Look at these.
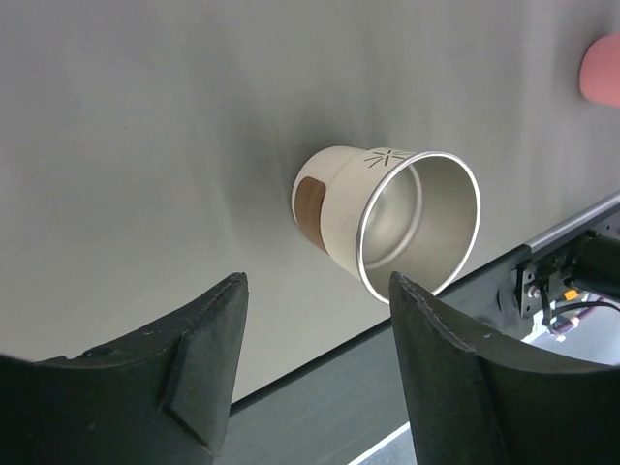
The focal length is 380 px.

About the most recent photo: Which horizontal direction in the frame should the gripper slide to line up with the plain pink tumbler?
right
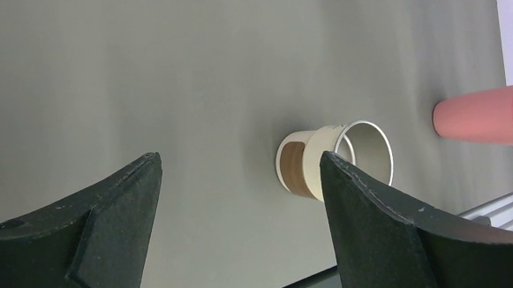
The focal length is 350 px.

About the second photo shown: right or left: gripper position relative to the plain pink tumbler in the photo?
left
